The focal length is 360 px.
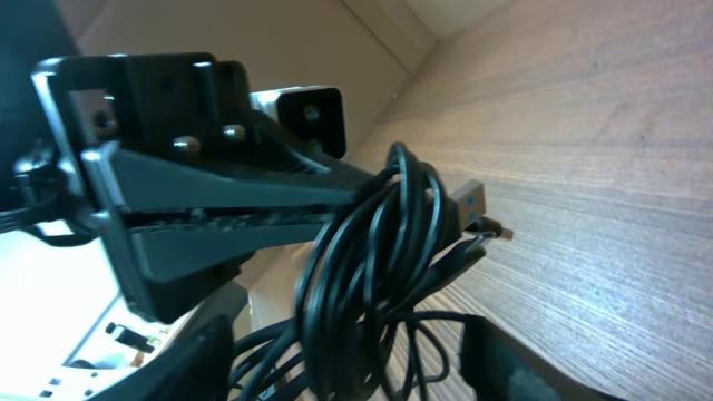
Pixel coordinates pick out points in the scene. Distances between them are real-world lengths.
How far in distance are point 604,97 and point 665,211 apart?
0.501 feet

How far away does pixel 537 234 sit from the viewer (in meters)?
0.307

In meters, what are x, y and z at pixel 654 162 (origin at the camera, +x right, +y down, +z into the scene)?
(0.222, -0.028, 0.264)

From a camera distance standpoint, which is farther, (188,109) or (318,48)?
(318,48)

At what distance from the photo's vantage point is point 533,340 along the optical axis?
25.4cm

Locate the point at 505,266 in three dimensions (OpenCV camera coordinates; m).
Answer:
(0.132, 0.058, 0.312)

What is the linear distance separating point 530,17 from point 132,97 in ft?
2.079

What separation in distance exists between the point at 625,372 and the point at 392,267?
0.194m

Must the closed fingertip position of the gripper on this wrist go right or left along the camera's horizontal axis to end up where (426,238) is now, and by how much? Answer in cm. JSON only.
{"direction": "right", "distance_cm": 2.0}

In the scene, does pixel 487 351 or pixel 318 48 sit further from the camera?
pixel 318 48

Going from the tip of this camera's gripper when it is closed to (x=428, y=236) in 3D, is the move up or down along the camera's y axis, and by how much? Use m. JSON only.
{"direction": "up", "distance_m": 0.025}

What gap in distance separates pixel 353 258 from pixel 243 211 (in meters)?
0.040

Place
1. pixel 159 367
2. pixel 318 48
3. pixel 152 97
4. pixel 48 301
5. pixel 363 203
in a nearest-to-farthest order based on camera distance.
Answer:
1. pixel 159 367
2. pixel 363 203
3. pixel 152 97
4. pixel 318 48
5. pixel 48 301

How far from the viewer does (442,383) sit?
291mm

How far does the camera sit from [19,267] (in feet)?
5.423

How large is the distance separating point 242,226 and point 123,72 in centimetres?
7.3

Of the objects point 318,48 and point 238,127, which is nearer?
point 238,127

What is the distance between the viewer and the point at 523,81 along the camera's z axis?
475 mm

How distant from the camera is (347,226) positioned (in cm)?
9.7

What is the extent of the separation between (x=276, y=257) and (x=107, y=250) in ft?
2.465

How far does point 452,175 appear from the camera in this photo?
18.47 inches

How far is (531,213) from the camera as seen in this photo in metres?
0.327

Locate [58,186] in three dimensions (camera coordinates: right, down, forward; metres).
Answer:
(-0.124, -0.005, 0.151)

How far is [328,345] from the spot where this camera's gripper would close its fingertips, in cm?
0.7

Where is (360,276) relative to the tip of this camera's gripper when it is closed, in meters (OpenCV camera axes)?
(0.002, -0.015, 0.000)

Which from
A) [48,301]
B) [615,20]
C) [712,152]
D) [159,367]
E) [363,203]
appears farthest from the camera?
[48,301]

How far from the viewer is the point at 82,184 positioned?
0.399ft
